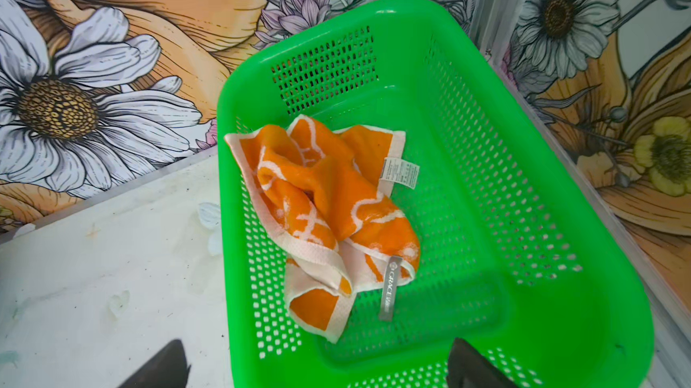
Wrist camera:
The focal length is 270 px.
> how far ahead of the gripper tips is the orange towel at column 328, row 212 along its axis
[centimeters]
16.9 centimeters
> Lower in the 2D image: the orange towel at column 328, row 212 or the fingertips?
The fingertips
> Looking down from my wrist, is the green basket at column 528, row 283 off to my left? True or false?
False
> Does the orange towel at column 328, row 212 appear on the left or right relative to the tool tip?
Right
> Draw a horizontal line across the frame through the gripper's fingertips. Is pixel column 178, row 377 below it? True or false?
True
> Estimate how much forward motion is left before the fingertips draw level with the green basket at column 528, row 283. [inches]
4.3 inches
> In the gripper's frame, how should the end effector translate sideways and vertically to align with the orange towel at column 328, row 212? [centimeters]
1.4 centimeters right / 4.1 centimeters down
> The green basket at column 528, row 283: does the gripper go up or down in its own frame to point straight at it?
Down
